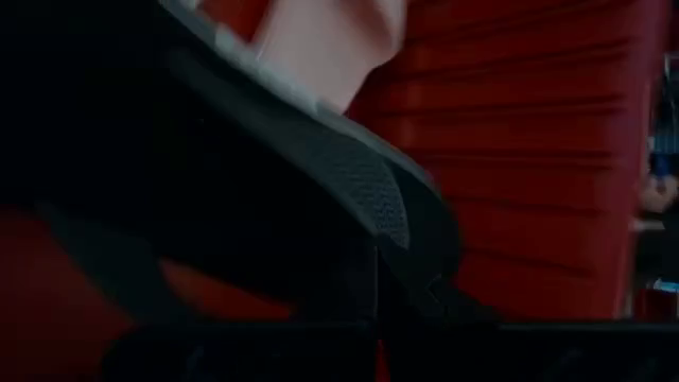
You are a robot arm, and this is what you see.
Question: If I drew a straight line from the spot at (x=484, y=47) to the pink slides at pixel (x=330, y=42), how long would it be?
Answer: 4.4 inches

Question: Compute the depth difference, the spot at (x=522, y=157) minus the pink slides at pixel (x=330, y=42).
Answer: -1.5 inches

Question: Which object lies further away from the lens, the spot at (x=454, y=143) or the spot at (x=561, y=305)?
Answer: the spot at (x=454, y=143)

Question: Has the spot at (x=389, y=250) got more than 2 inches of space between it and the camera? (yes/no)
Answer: yes

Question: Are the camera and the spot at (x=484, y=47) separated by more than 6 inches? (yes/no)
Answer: yes

